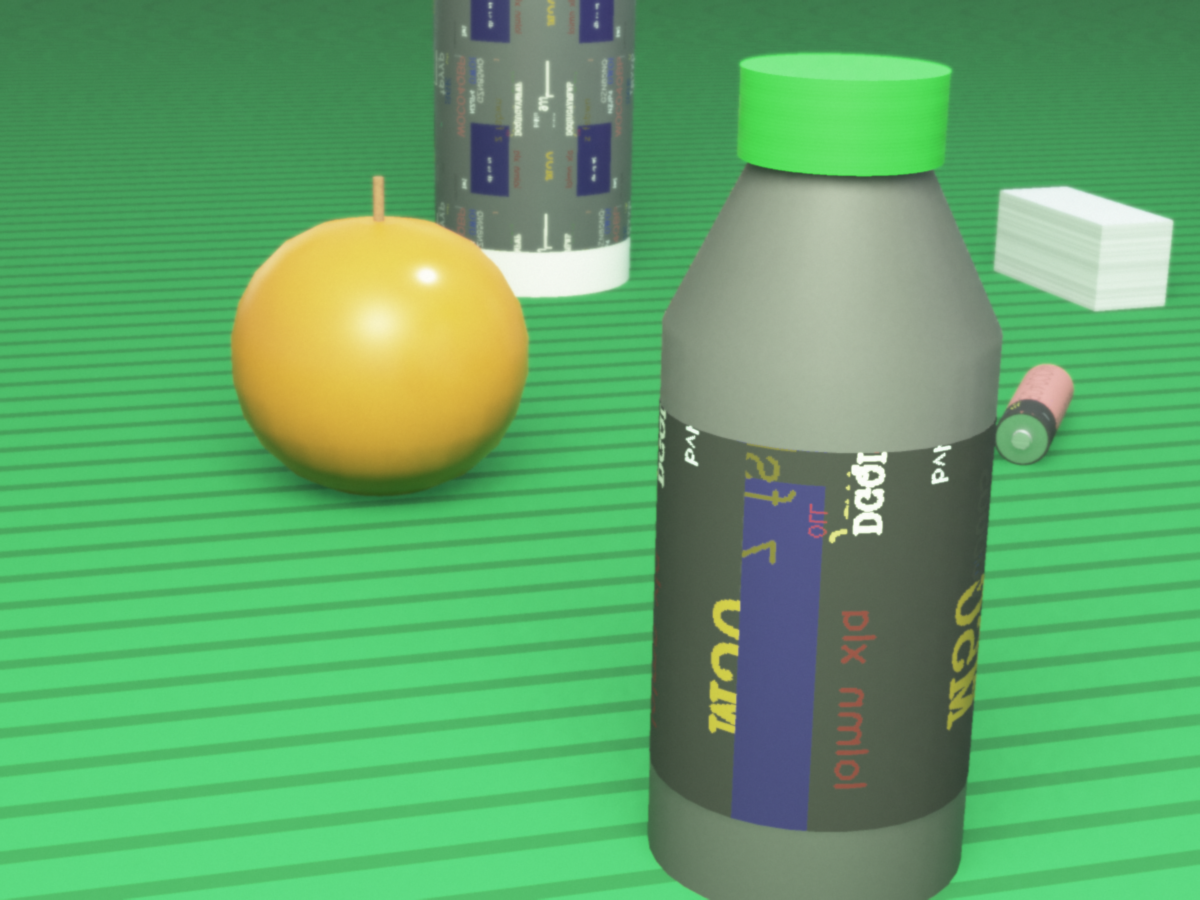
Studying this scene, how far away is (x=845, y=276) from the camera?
0.940 feet

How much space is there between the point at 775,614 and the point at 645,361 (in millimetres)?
324

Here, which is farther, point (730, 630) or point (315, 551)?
point (315, 551)

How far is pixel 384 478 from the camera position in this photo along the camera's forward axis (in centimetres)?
47.4

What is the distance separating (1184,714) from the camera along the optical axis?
0.384m

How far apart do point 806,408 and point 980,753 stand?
10.7 cm

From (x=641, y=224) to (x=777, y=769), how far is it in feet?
1.734

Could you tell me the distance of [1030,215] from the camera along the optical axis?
28.37 inches

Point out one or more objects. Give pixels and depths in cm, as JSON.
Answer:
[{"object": "block", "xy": [1083, 248], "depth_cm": 69.2}]

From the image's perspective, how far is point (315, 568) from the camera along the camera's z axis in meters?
0.447

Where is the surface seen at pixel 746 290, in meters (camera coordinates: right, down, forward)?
(0.021, -0.022, 0.291)

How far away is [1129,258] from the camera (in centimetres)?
68.8

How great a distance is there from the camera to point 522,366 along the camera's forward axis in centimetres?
48.5

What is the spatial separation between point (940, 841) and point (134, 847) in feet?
0.414

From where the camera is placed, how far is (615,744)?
36.7 centimetres

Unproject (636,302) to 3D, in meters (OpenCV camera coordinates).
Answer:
(0.012, -0.049, 0.689)

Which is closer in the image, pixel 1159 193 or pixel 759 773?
pixel 759 773

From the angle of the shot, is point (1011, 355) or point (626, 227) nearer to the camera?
point (1011, 355)
